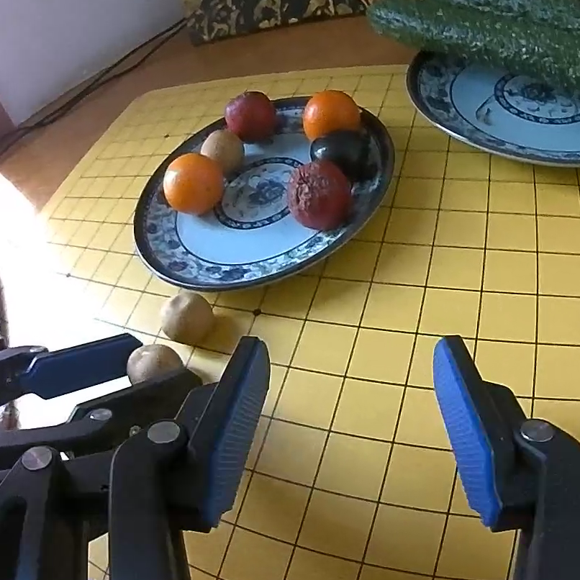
Question: If the wrinkled red fruit at (x=318, y=186) tows the orange at (x=194, y=180) behind it, which way is the pair heading in the image, left or right?
Answer: right

Question: If this image had been mistakenly mirrored left-to-right, on which side of the wrinkled red fruit at (x=318, y=186) would the orange at (x=194, y=180) appear, left or right?
Answer: right

